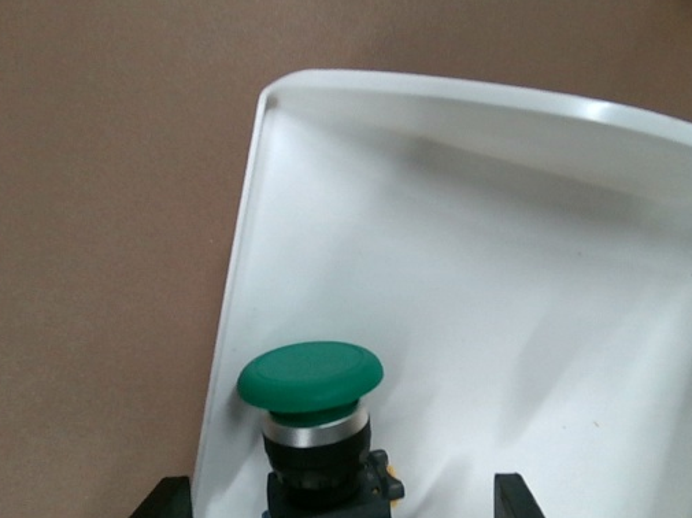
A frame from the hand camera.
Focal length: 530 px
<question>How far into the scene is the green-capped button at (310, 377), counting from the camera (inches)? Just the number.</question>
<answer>5.7</answer>
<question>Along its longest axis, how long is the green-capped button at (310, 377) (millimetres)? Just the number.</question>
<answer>40</answer>
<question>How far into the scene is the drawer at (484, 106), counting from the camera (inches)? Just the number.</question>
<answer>4.6</answer>
